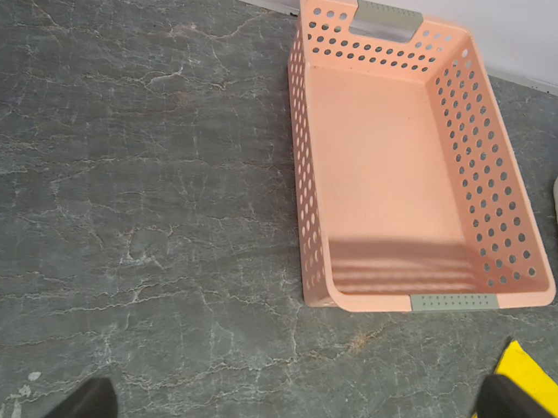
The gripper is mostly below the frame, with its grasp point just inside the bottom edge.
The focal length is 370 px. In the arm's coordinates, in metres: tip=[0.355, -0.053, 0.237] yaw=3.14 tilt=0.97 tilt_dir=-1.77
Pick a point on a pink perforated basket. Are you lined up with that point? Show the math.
Pink perforated basket: at (415, 217)
Going straight down, the gripper lands at: (204, 399)
Error right in the picture ≈ 0.209 m
Error up in the picture ≈ 0.160 m
Picture right, in the arm's axes = (cos(yaw), sin(yaw)) = (cos(3.14), sin(3.14)) = (-1.000, 0.002)
Picture up, in the arm's axes = (-sin(yaw), cos(yaw)) = (-0.002, -1.000)
Move = error right × picture right + error up × picture up = 0.209 × (-1.000, 0.002) + 0.160 × (-0.002, -1.000) = (-0.209, -0.160) m
New position = tip + move = (0.355, -0.053) + (-0.209, -0.160) = (0.146, -0.213) m
Length of the move = √((-0.209)² + (-0.160)²) = 0.263 m
Lined up (within 0.02 m)? 0.263 ≥ 0.02, so no
